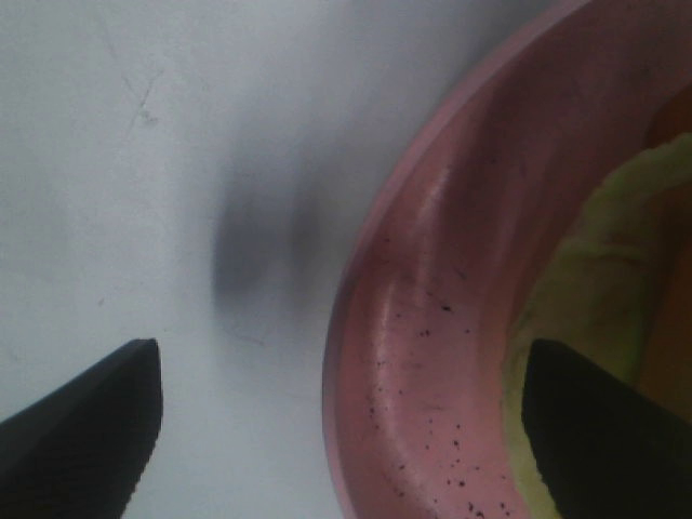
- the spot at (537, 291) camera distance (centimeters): 13.6
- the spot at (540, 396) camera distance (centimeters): 11.3
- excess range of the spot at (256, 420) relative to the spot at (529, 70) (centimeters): 3.8
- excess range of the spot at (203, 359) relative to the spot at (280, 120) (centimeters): 2.1
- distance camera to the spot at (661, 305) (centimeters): 11.7
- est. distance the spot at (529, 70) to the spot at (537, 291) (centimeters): 5.4
